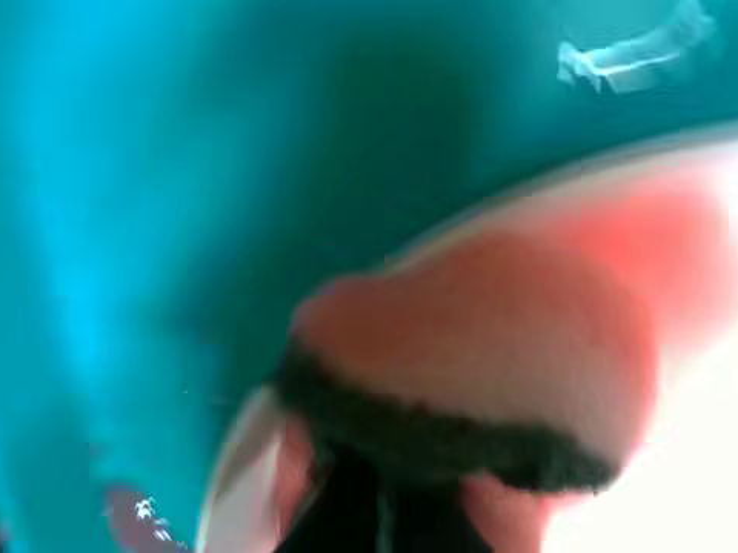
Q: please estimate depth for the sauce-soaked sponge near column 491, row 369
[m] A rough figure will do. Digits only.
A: 0.09
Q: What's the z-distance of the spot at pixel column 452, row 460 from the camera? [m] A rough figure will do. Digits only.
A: 0.09
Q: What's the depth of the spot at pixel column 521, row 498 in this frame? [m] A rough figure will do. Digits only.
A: 0.10
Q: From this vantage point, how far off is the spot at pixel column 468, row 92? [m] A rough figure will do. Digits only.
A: 0.08
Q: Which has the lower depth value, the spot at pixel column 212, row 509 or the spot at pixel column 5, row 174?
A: spot at pixel column 5, row 174
